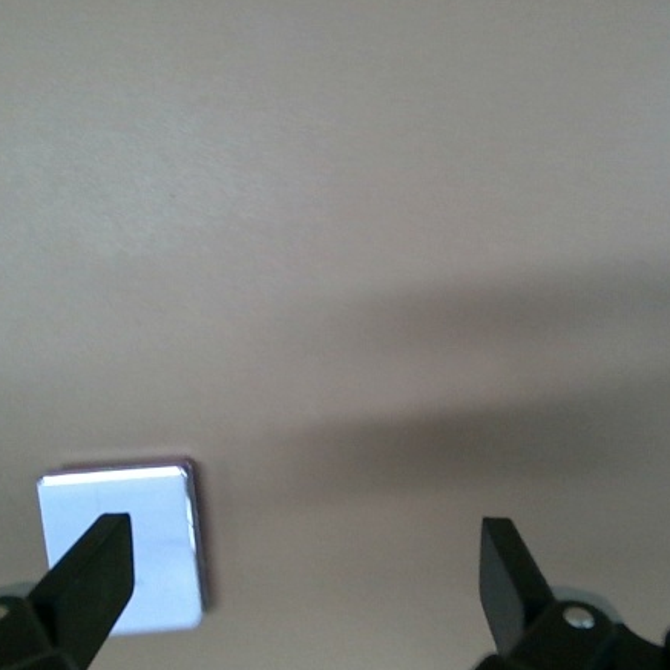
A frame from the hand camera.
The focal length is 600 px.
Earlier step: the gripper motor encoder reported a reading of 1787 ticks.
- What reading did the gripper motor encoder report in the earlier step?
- 1787 ticks
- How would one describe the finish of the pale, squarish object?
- It appears smooth and plain, with a shiny edge.
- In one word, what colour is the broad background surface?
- Beige
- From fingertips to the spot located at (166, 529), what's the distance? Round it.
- 15cm.
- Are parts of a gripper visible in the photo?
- Yes, parts of a gripper are visible.
